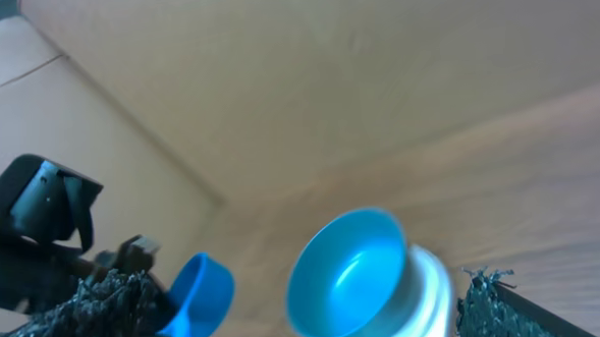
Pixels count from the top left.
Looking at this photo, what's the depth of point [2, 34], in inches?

31.9

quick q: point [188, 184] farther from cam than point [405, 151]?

Yep

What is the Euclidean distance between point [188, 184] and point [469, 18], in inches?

34.7

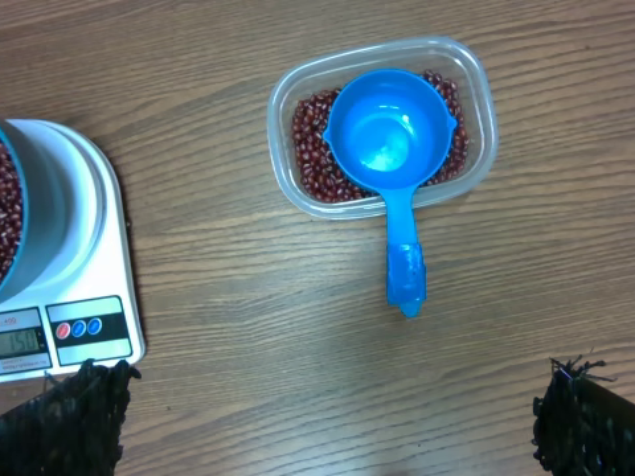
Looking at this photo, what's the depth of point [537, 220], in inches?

14.1

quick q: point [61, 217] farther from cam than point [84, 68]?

Nope

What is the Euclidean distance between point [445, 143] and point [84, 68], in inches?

13.1

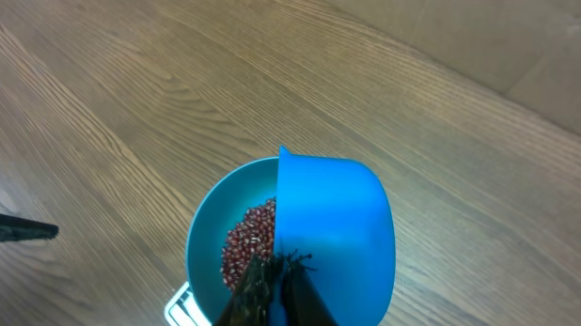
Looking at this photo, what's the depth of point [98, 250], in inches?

15.0

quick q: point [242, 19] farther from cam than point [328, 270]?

Yep

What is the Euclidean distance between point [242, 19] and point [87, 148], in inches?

12.3

